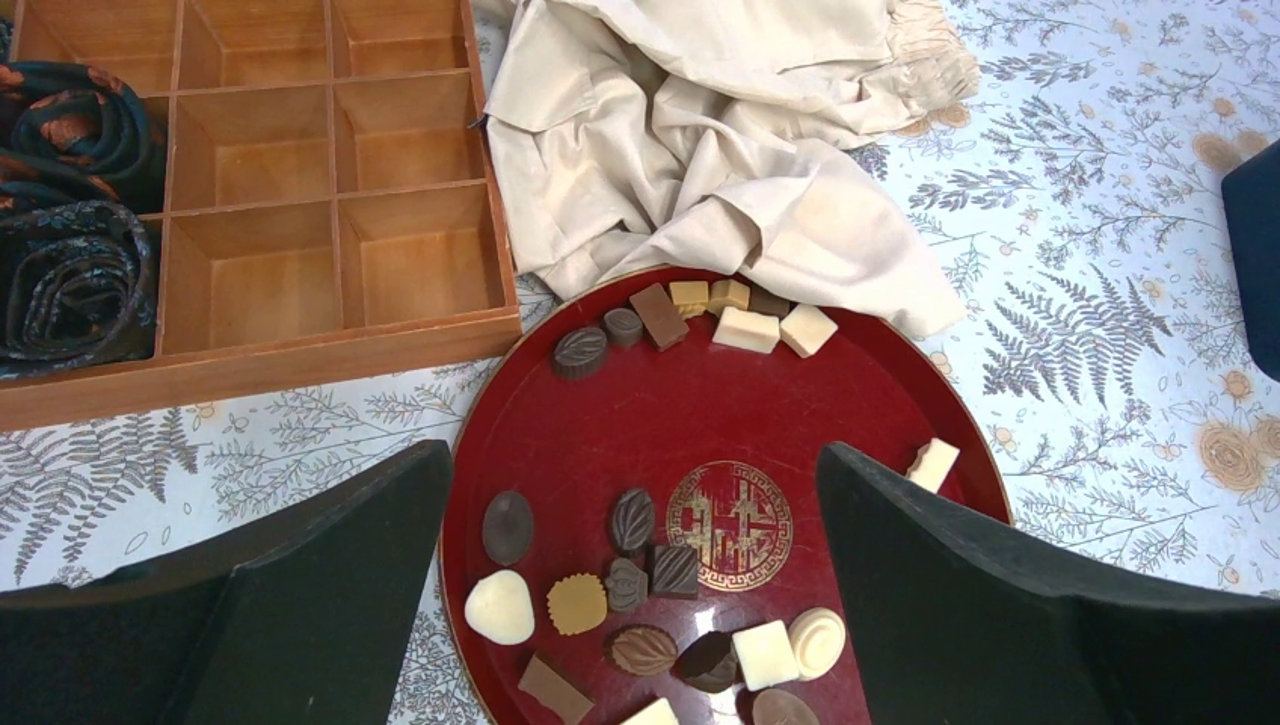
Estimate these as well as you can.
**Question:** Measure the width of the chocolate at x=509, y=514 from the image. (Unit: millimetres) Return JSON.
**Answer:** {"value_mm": 25}

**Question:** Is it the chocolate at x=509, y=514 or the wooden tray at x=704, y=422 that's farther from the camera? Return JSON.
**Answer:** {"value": "wooden tray"}

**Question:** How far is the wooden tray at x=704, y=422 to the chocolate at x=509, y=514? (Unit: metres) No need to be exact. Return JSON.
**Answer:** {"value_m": 0.12}

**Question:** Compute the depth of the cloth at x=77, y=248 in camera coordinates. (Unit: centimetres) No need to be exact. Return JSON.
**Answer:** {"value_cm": 32}

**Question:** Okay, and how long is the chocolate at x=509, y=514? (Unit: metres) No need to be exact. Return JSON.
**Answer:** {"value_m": 0.04}

